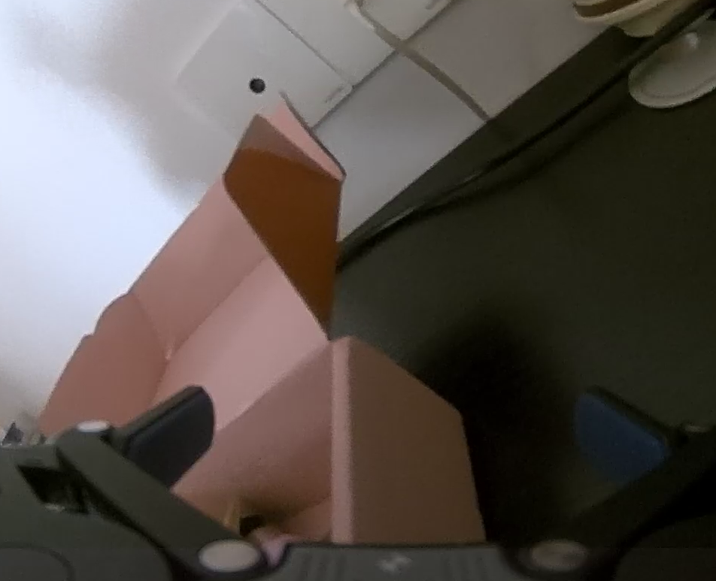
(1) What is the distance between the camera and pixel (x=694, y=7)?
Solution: ~19.3 centimeters.
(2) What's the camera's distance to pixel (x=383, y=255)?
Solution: ~31.8 centimeters.
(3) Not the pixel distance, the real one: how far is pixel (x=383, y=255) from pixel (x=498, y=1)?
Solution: ~16.2 centimeters.
